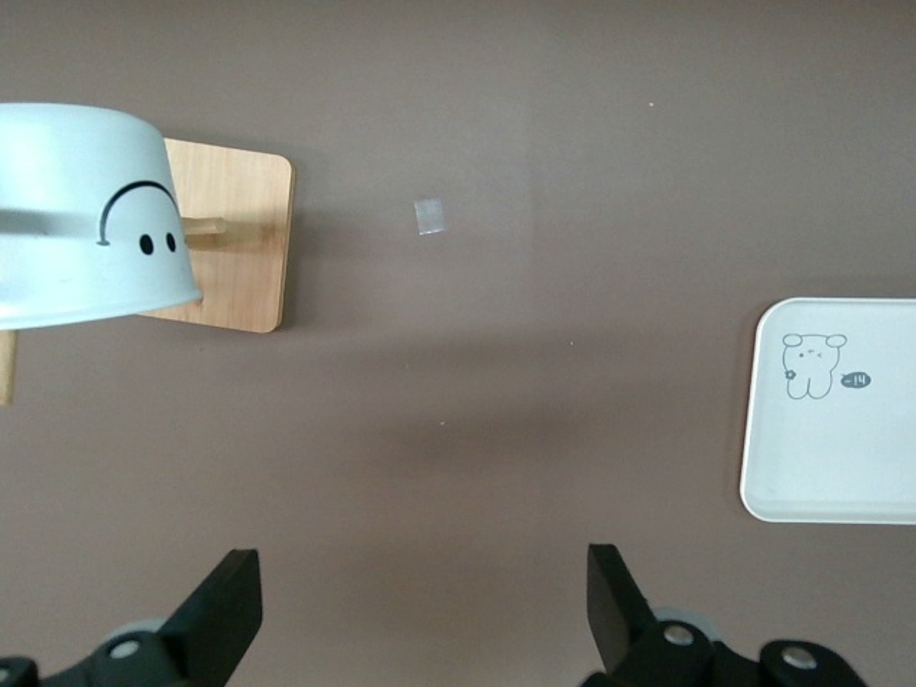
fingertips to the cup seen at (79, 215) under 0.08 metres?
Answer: no
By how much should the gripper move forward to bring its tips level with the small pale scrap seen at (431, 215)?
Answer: roughly 35.1 centimetres
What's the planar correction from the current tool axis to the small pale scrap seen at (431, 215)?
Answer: left: 1.8 centimetres / up: 15.3 centimetres
